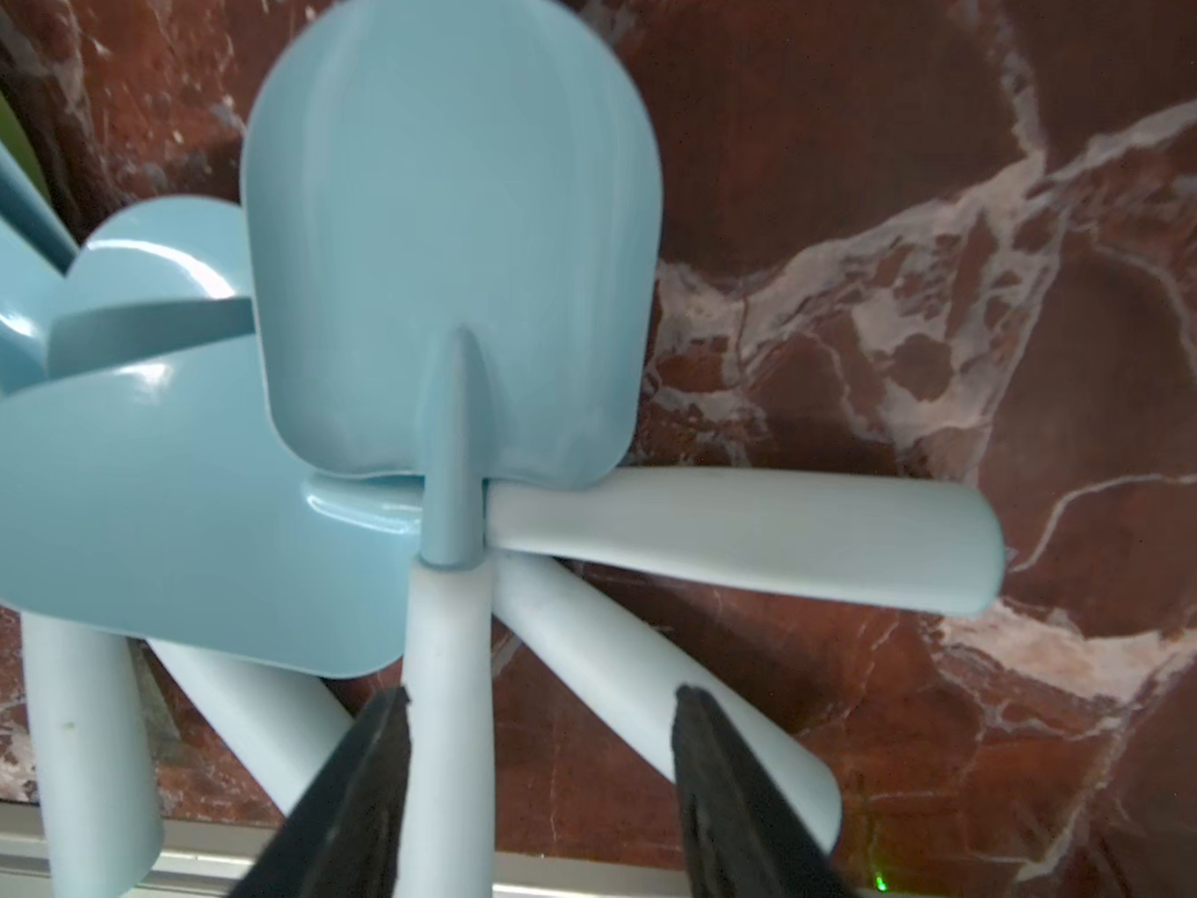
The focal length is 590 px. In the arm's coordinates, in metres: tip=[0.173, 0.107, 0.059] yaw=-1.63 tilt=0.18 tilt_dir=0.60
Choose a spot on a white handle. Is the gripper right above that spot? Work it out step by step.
White handle: pixel (623, 669)
Spot straight below the gripper: (562, 569)
Gap right in the image ≈ 0.014 m
Gap up in the image ≈ -0.019 m
Image right, in the arm's axes = (cos(yaw), sin(yaw)) = (cos(-1.63), sin(-1.63)) = (-0.059, -0.998)
Image up, in the arm's axes = (-sin(yaw), cos(yaw)) = (0.998, -0.059)
Move = gap right × image right + gap up × image up = 0.014 × (-0.059, -0.998) + (-0.019) × (0.998, -0.059) = (-0.020, -0.013) m
New position = tip + move = (0.173, 0.107) + (-0.020, -0.013) = (0.153, 0.094) m
Length of the move = √((-0.020)² + (-0.013)²) = 0.024 m
Lined up (within 0.02 m)? 0.024 ≥ 0.02, so no
